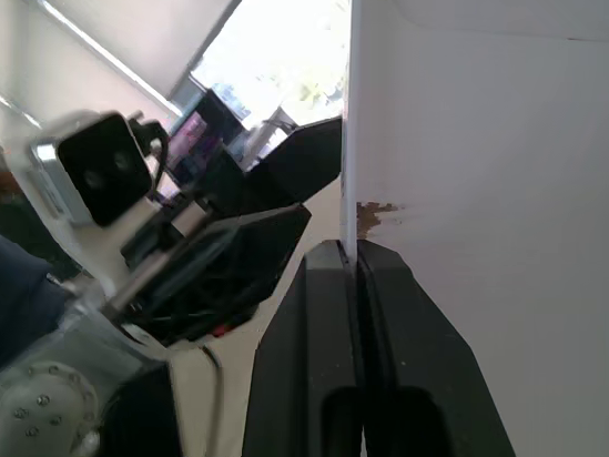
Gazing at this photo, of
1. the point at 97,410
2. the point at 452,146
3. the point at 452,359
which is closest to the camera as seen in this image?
the point at 452,359

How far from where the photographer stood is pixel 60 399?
224 mm

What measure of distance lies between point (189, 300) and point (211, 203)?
0.043 m

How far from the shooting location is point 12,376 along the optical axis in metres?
0.222

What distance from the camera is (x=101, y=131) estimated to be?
0.184 meters

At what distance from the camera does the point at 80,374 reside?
229 millimetres

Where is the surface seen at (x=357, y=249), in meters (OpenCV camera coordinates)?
(0.011, 0.004, 0.088)

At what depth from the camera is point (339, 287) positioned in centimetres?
7.4

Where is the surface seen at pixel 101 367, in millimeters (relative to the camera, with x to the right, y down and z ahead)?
(-107, 73, 230)

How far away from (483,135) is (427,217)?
30mm

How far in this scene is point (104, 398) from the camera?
23.9cm

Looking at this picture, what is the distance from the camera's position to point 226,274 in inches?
6.59

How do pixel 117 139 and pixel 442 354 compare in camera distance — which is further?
pixel 117 139

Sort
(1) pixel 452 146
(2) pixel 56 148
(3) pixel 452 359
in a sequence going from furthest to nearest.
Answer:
1. (2) pixel 56 148
2. (1) pixel 452 146
3. (3) pixel 452 359

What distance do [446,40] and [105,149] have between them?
14.1cm

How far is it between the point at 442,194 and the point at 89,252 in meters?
0.145

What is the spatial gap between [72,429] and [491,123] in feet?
0.803

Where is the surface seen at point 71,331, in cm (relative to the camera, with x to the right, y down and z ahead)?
(-11.9, 5.3, 22.4)

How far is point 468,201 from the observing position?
0.121 m

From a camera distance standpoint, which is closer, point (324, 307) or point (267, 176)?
point (324, 307)

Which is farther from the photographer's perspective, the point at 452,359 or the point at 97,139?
the point at 97,139

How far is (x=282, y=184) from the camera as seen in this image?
218 mm

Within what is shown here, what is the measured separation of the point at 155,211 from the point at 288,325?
0.140 meters
